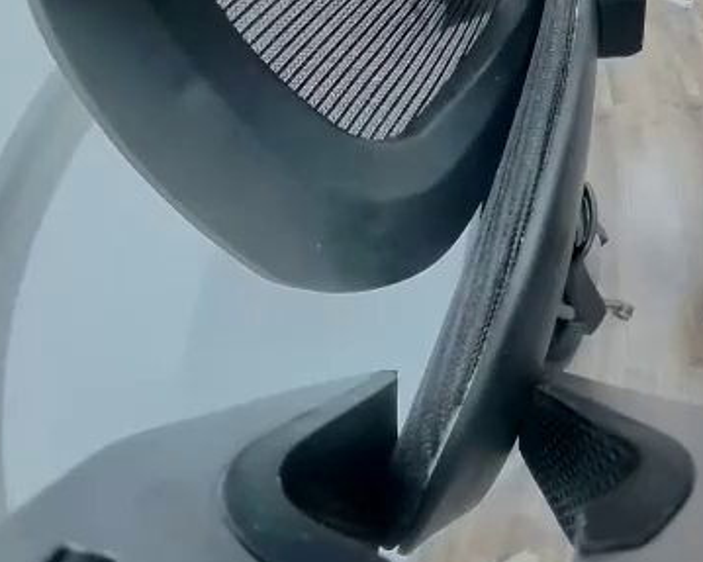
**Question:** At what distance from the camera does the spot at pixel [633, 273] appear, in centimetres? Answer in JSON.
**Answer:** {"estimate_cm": 64.5}

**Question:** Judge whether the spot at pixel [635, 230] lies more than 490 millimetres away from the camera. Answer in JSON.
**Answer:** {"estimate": true}

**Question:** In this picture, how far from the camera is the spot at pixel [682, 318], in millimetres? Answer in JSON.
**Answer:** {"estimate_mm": 510}

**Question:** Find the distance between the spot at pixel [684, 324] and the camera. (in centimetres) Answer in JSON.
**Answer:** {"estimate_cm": 50.2}

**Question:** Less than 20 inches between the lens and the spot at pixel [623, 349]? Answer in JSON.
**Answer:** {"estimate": false}

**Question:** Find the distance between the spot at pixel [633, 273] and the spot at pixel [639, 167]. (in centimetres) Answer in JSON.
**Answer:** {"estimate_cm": 40.8}

